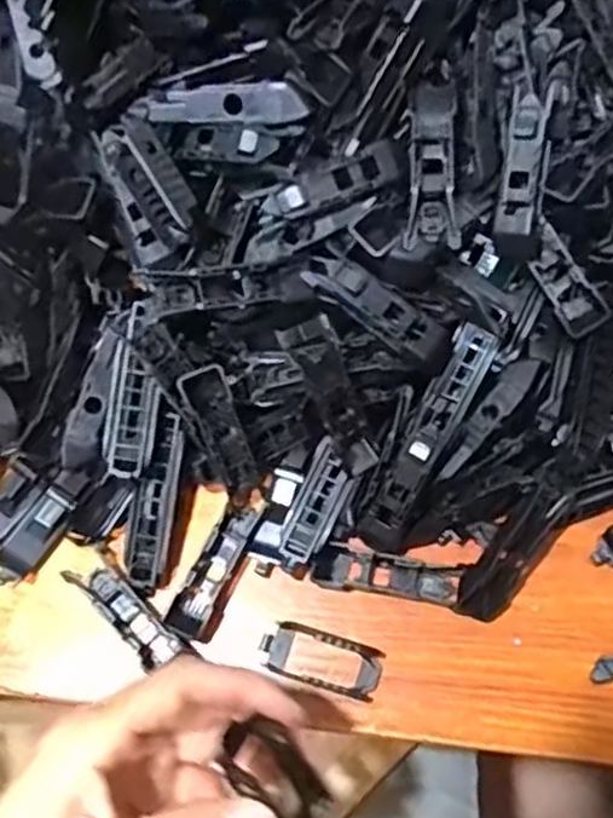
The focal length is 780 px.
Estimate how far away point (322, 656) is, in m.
0.334
